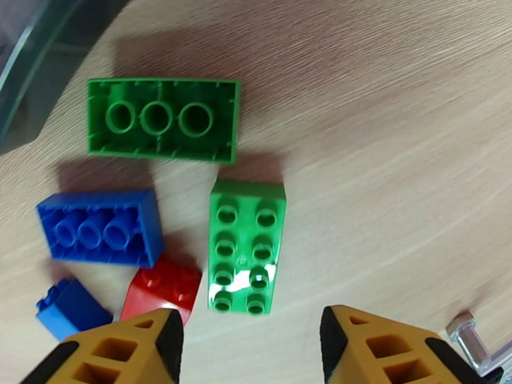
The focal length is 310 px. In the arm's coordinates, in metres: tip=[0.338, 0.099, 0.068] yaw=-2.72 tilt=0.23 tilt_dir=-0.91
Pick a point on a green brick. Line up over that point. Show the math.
Green brick: at (139, 117)
Going straight down, the gripper lands at: (257, 260)
Offset right in the image ≈ -0.048 m
Offset up in the image ≈ 0.062 m
Image right, in the arm's axes = (cos(yaw), sin(yaw)) = (cos(-2.72), sin(-2.72)) = (-0.912, -0.409)
Image up, in the arm's axes = (-sin(yaw), cos(yaw)) = (0.409, -0.912)
Move = offset right · image right + offset up · image up = -0.048 · (-0.912, -0.409) + 0.062 · (0.409, -0.912) = (0.069, -0.037) m
Target = tip + move = (0.338, 0.099) + (0.069, -0.037) = (0.407, 0.062) m
Length of the move = √(0.069² + (-0.037)²) = 0.078 m
Lined up before the move (within 0.02 m)? 0.078 ≥ 0.02, so no
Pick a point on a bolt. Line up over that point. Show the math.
Bolt: at (461, 331)
Going straight down, the gripper lands at: (257, 260)
Offset right in the image ≈ 0.148 m
Offset up in the image ≈ -0.082 m
Image right, in the arm's axes = (cos(yaw), sin(yaw)) = (cos(-2.72), sin(-2.72)) = (-0.912, -0.409)
Image up, in the arm's axes = (-sin(yaw), cos(yaw)) = (0.409, -0.912)
Move = offset right · image right + offset up · image up = 0.148 · (-0.912, -0.409) + (-0.082) · (0.409, -0.912) = (-0.169, 0.014) m
Target = tip + move = (0.338, 0.099) + (-0.169, 0.014) = (0.169, 0.113) m
Length of the move = √((-0.169)² + 0.014²) = 0.170 m
Lined up before the move (within 0.02 m)? 0.170 ≥ 0.02, so no
